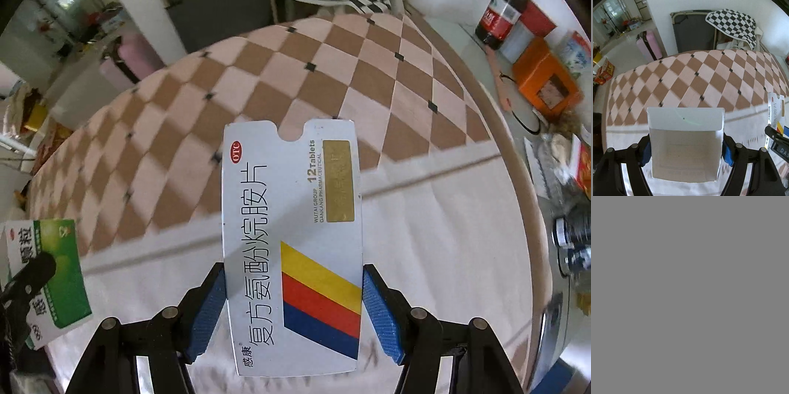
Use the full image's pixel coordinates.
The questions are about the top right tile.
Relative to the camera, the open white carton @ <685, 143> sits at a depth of 0.08 m.
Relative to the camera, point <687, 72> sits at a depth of 0.29 m.
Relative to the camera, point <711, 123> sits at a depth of 0.08 m.
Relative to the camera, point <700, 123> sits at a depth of 0.08 m.
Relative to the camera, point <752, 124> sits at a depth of 0.21 m.
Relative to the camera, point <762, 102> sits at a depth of 0.23 m.
